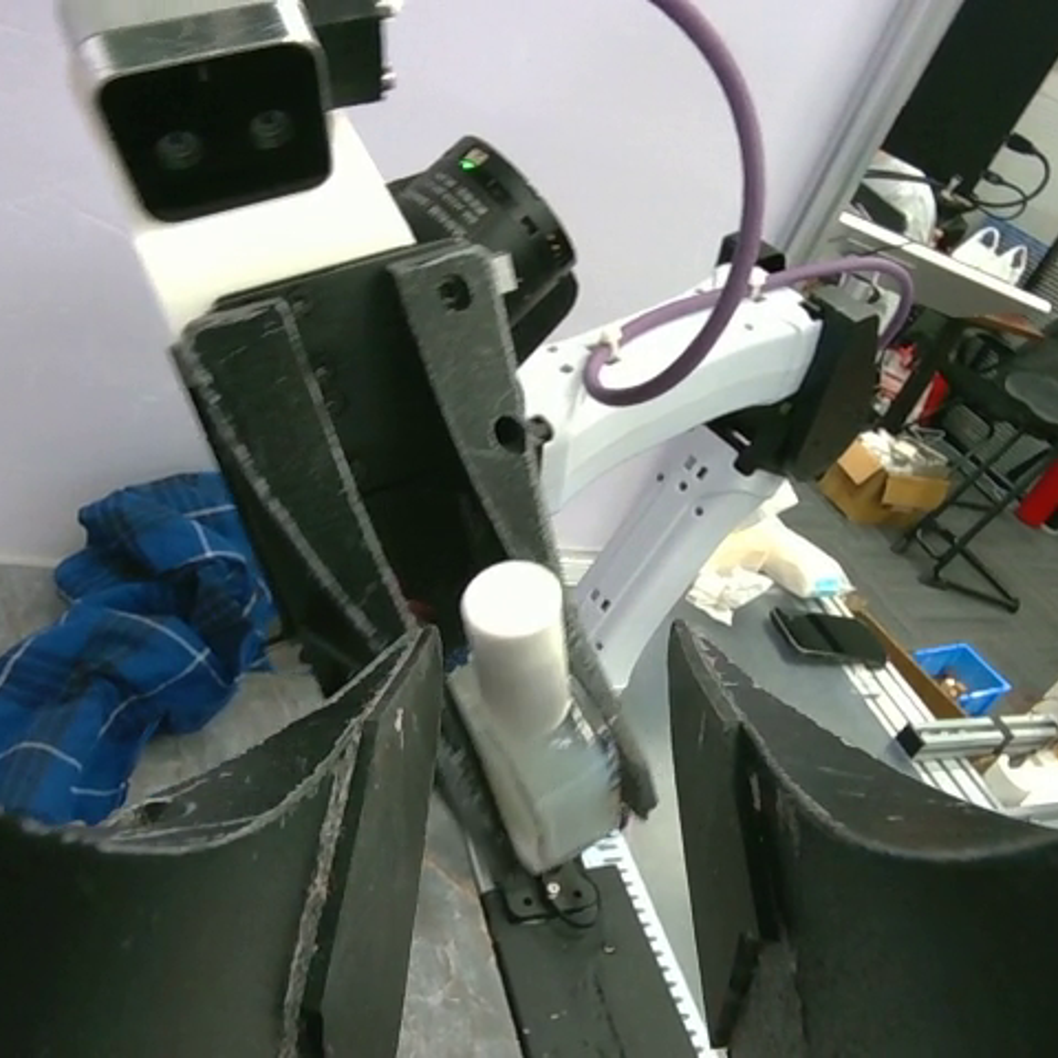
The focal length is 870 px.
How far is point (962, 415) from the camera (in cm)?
401.5
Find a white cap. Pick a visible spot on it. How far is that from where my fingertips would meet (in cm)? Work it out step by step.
Where the fingertips would meet: at (554, 639), depth ≈ 14.9 cm
White cap: at (514, 600), depth ≈ 13.5 cm
Ahead = object depth − fingertip depth = 13.5 − 14.9 = -1.4 cm
Right of the fingertips ≈ -0.6 cm
Down from the fingertips ≈ -0.8 cm
Straight-line distance = √(ahead² + right² + down²) = √((-1.4)² + (-0.6)² + (-0.8)²) = 1.7 cm
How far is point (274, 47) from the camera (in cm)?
15.6
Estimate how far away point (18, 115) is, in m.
0.544
